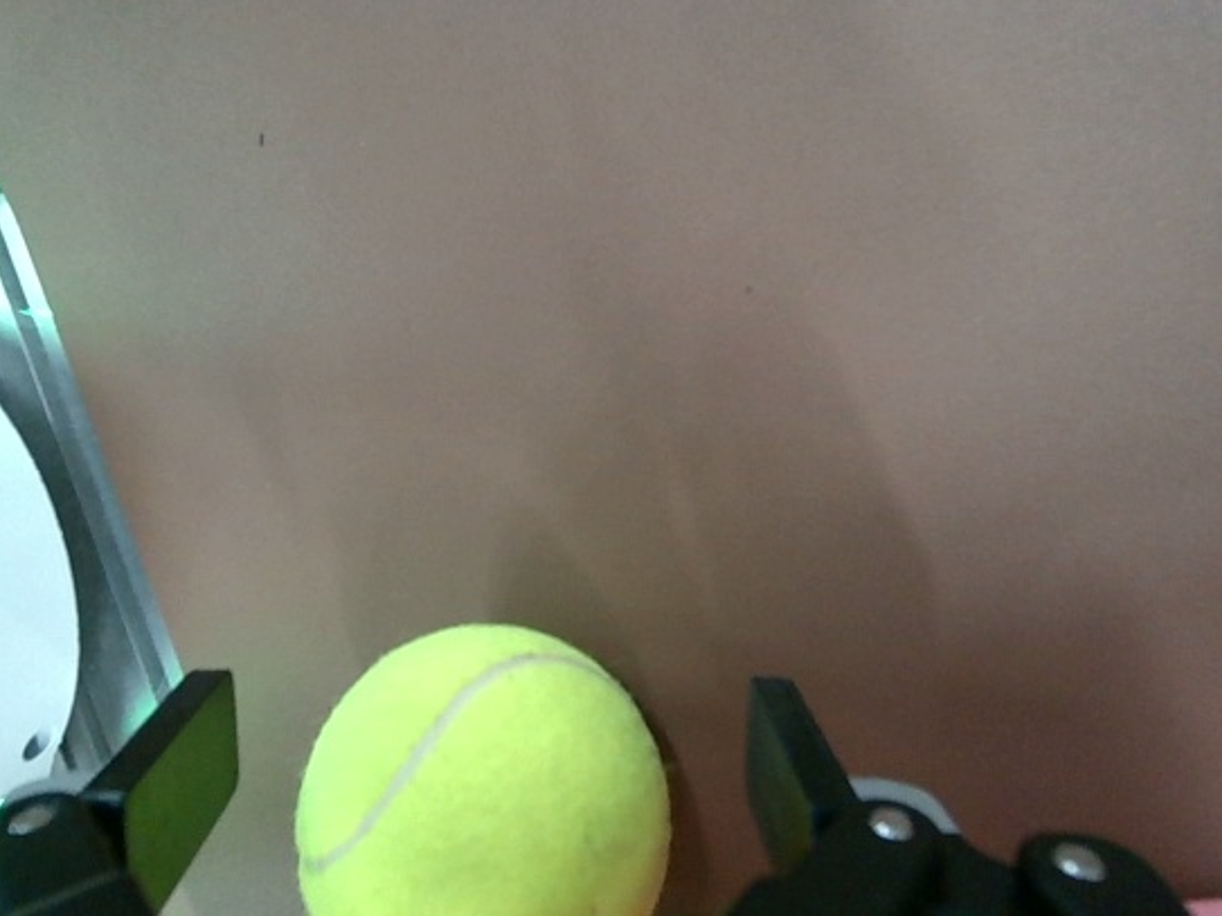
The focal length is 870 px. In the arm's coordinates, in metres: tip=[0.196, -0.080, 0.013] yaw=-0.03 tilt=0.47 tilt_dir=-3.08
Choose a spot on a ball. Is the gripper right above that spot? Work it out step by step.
Ball: pixel (484, 779)
Where the gripper would land: (499, 696)
Offset right in the image ≈ 0.014 m
Offset up in the image ≈ 0.004 m
Image right, in the arm's axes = (cos(yaw), sin(yaw)) = (cos(-0.03), sin(-0.03)) = (1.000, -0.030)
Image up, in the arm's axes = (-sin(yaw), cos(yaw)) = (0.030, 1.000)
Move = offset right × image right + offset up × image up = 0.014 × (1.000, -0.030) + 0.004 × (0.030, 1.000) = (0.014, 0.004) m
Target = tip + move = (0.196, -0.080) + (0.014, 0.004) = (0.210, -0.076) m
Length of the move = √(0.014² + 0.004²) = 0.015 m
Lined up (within 0.02 m)? 0.015 < 0.02, so yes
